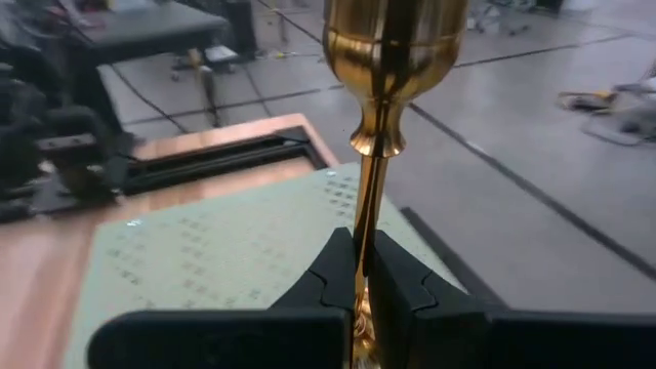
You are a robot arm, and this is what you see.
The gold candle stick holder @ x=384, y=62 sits 0.07 metres from the camera.
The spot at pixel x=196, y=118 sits 2.59 metres from the camera.
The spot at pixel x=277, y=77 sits 3.22 metres from the camera.
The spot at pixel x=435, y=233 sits 1.55 metres from the camera.
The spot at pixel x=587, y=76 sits 2.94 metres from the camera.
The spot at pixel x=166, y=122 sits 2.52 metres from the camera.
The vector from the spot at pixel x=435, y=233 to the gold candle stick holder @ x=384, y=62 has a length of 1.57 metres.
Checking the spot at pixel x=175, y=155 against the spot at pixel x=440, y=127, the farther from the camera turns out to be the spot at pixel x=440, y=127.
